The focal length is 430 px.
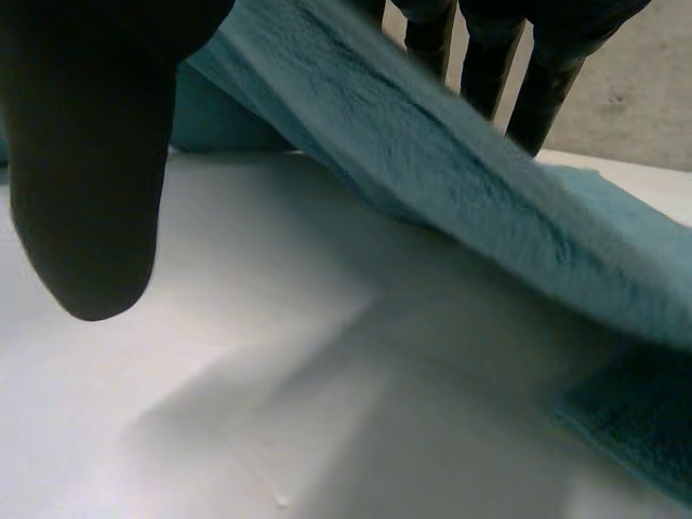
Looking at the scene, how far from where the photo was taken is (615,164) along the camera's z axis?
548mm

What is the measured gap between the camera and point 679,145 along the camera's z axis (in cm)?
52.6

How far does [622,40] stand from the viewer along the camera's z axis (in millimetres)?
518

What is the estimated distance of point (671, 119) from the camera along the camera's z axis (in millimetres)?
521

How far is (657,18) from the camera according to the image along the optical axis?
1.627ft

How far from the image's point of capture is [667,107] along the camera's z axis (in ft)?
1.702

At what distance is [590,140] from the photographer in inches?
22.48

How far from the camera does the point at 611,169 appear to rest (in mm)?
535
